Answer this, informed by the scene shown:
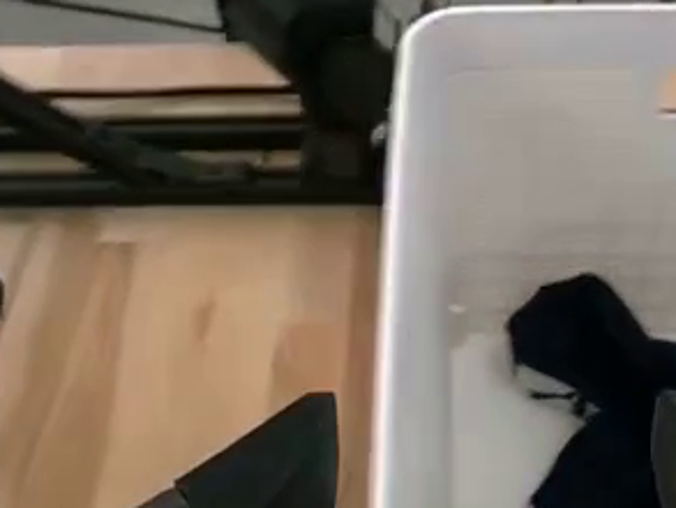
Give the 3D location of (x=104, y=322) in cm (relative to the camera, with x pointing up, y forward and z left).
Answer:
(-4.4, 49.7, 14.8)

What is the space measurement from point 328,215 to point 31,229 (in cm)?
21.1

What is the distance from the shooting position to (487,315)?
0.432m

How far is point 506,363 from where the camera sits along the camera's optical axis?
42.9 centimetres

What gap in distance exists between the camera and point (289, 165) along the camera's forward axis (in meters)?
0.555

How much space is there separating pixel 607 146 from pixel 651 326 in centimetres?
14.0

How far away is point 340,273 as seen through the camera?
500 millimetres

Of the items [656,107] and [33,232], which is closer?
[656,107]

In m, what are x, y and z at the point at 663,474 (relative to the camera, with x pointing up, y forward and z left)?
(-0.029, 0.094, -0.044)

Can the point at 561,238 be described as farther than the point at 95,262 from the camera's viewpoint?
No

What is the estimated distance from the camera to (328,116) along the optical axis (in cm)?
47.9

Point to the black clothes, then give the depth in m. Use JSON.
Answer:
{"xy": [601, 486], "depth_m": 0.345}

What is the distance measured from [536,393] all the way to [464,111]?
0.169 meters

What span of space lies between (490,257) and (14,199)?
1.158 ft

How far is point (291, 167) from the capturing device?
21.61 inches

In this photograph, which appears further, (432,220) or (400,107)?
(432,220)

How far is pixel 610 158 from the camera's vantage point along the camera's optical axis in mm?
351

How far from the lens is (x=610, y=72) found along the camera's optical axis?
319 mm
